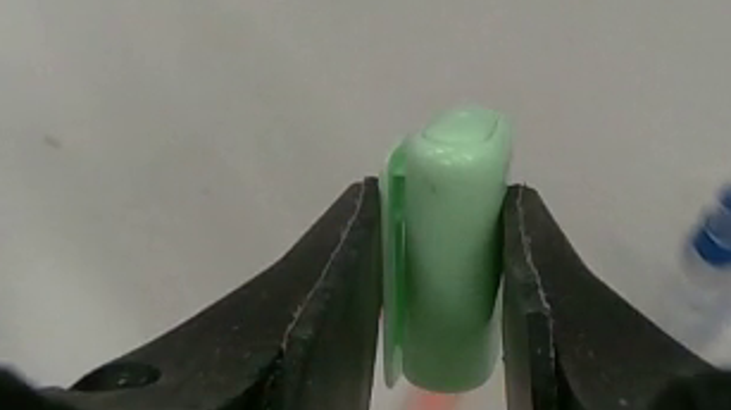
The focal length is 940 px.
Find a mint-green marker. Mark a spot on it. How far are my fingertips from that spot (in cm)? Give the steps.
Where the fingertips would meet: pixel (444, 208), depth ≈ 14.9 cm
Mint-green marker: pixel (444, 184), depth ≈ 13.3 cm
Ahead = object depth - fingertip depth = 13.3 - 14.9 = -1.6 cm
Right of the fingertips ≈ 0.1 cm
Down from the fingertips ≈ -0.5 cm
Total distance = √(ahead² + right² + down²) = √((-1.6)² + 0.1² + (-0.5)²) = 1.7 cm
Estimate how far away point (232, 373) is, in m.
0.07
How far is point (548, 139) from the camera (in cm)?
54.2
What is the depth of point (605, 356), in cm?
8.1
